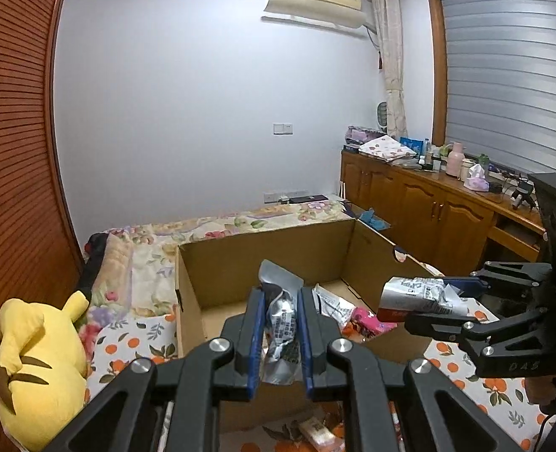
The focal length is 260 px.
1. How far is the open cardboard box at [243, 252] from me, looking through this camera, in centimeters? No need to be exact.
39
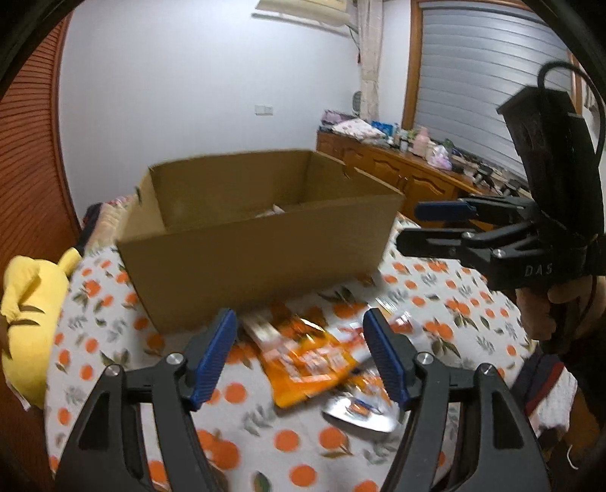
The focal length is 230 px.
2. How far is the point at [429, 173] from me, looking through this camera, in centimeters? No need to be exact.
123
